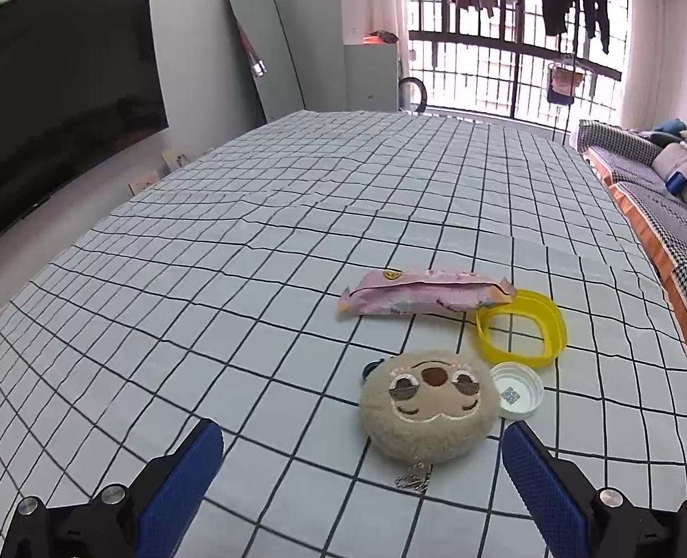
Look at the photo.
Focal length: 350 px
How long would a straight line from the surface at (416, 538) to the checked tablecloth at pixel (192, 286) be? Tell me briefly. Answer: Around 28.8 centimeters, point to point.
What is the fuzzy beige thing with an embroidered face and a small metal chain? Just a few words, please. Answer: A plush toy keychain
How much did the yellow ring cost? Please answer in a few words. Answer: Can't tell from the photo
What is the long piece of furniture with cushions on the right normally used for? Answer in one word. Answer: Sitting
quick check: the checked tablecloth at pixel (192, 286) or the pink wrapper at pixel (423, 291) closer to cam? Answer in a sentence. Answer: The pink wrapper sits closer.
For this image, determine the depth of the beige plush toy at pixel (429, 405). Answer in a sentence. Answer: The beige plush toy at pixel (429, 405) sits about 15.9 centimeters away.
